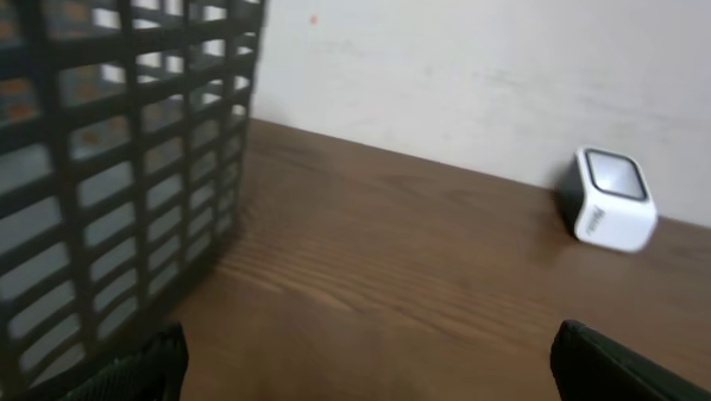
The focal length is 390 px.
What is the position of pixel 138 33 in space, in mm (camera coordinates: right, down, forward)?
(-87, -67, 157)

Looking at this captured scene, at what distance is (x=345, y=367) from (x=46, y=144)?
8.69 inches

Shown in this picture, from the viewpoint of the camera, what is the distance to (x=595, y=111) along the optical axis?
0.539m

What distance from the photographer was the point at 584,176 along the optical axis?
0.481 metres

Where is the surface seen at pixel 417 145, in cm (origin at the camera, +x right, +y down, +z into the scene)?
(10.0, -8.7, 61.6)

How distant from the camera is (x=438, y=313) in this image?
1.101 ft

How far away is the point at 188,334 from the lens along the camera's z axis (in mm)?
278

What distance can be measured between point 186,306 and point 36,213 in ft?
0.565

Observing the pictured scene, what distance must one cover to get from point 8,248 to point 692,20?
67.9cm

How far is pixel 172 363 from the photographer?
91 millimetres

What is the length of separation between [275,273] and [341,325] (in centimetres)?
8.0

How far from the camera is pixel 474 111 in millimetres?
574

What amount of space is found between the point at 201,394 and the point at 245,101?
19.5 centimetres

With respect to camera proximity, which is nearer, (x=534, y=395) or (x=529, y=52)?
(x=534, y=395)

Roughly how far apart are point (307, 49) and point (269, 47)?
5.9 centimetres

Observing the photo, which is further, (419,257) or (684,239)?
(684,239)

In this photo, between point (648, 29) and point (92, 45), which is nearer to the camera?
point (92, 45)

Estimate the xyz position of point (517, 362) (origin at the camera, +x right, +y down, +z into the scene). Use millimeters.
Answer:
(130, 130, 303)

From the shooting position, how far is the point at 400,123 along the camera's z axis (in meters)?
0.605

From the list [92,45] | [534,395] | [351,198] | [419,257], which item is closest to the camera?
[92,45]

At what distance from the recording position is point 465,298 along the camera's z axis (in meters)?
0.358

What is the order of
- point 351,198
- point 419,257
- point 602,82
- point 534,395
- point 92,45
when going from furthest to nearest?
point 602,82 → point 351,198 → point 419,257 → point 534,395 → point 92,45

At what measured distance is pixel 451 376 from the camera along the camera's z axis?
0.283 meters
